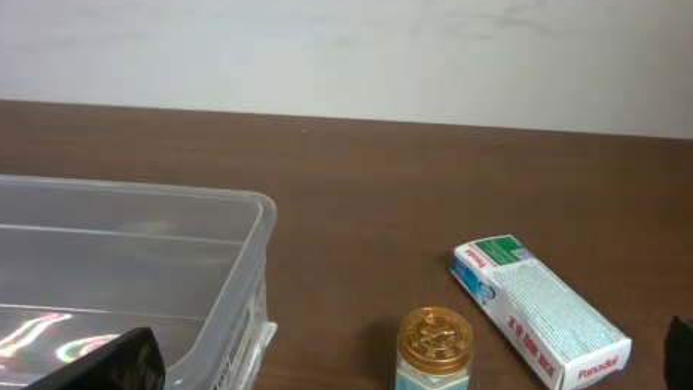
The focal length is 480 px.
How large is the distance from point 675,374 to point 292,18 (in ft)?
1.829

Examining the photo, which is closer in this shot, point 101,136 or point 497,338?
point 497,338

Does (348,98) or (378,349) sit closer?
(378,349)

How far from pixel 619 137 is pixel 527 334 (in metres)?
0.411

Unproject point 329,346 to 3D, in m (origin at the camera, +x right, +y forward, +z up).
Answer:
(-0.010, 0.314, -0.096)

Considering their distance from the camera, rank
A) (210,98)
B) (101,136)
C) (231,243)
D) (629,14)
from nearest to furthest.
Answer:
(231,243), (629,14), (101,136), (210,98)

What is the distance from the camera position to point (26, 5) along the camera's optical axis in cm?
60.4

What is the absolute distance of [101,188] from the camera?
0.969ft

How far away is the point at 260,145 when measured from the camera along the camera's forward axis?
56.1 cm

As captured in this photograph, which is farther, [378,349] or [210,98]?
[210,98]

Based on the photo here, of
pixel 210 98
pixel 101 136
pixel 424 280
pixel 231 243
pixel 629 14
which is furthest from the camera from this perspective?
pixel 210 98

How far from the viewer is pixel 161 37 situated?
60.2cm

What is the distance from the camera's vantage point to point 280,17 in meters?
0.570

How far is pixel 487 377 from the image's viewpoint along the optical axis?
0.289 m

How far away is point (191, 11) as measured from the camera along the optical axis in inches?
22.83

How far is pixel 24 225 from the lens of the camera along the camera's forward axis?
1.040 ft

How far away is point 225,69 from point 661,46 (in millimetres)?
527

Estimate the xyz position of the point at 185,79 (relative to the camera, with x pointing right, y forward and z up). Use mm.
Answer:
(-203, 629, 147)

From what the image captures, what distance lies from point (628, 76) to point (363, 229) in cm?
39.1

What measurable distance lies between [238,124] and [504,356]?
0.430 meters

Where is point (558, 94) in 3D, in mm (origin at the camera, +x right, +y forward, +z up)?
(264, 573, 125)

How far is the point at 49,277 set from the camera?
340 millimetres

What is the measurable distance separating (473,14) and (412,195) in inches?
9.21
